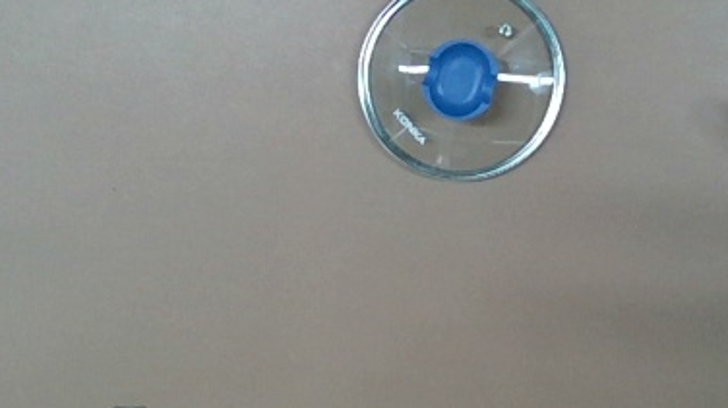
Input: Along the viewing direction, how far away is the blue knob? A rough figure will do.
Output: Around 583 millimetres
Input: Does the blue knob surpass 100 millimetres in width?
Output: Nope
